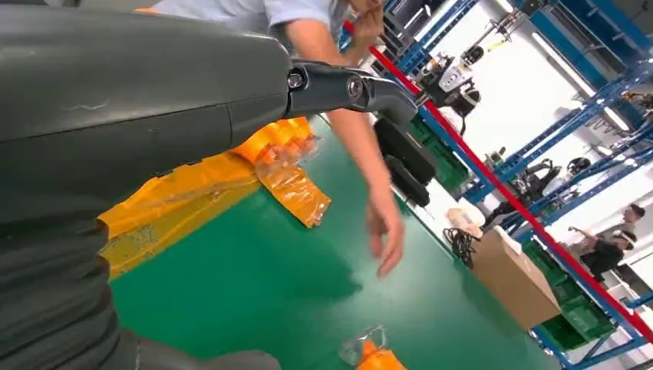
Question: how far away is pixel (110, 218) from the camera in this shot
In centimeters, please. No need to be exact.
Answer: 32 cm.

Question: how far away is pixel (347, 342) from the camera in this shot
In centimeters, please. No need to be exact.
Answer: 43 cm.

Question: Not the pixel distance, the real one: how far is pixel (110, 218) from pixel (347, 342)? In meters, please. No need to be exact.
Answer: 0.31 m.

